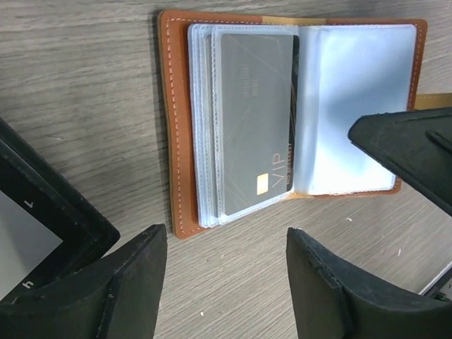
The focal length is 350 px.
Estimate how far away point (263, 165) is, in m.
0.187
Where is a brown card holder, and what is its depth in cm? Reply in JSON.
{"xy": [177, 19], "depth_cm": 14.3}
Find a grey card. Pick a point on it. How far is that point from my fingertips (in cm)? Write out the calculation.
Where the fingertips would meet: pixel (223, 233), depth ≈ 14.9 cm
Grey card: pixel (256, 62), depth ≈ 16.5 cm
Forward = object depth − fingertip depth = 16.5 − 14.9 = 1.6 cm
Right of the fingertips ≈ 1.5 cm
Down from the fingertips ≈ -7.8 cm
Total distance = √(forward² + right² + down²) = √(1.6² + 1.5² + (-7.8)²) = 8.1 cm
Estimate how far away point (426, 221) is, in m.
0.391
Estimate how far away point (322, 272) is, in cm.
9.2
